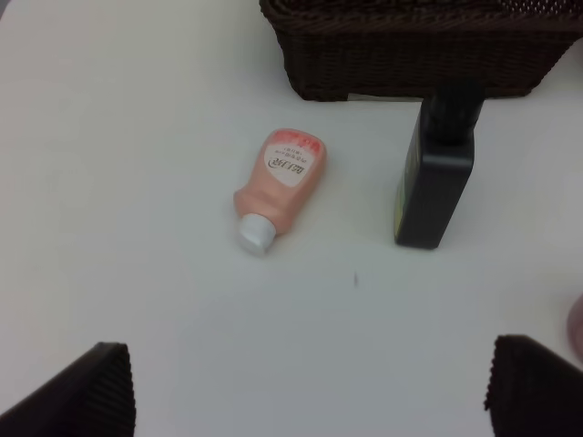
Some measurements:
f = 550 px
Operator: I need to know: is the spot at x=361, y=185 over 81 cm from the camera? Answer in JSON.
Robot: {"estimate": false}
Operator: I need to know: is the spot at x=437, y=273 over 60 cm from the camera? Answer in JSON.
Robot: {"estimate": false}
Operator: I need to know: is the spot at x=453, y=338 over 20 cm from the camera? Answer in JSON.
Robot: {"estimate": true}
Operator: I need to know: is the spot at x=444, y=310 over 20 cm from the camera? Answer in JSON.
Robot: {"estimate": true}
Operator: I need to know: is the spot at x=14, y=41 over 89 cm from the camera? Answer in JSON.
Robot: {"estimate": false}
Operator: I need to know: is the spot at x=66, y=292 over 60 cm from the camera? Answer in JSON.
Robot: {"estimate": false}
